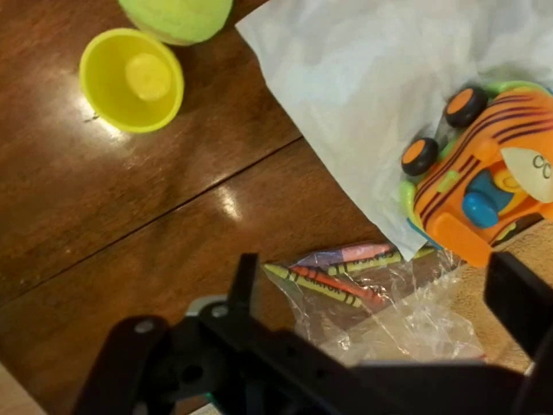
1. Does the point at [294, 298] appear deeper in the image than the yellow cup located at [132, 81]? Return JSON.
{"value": true}
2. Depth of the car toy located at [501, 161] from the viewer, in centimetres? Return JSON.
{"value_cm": 24.7}
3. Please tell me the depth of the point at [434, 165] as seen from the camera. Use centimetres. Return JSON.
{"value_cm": 27.8}
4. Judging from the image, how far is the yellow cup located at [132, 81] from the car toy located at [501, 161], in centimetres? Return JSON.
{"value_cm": 23.3}
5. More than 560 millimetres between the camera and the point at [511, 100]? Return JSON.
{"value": false}
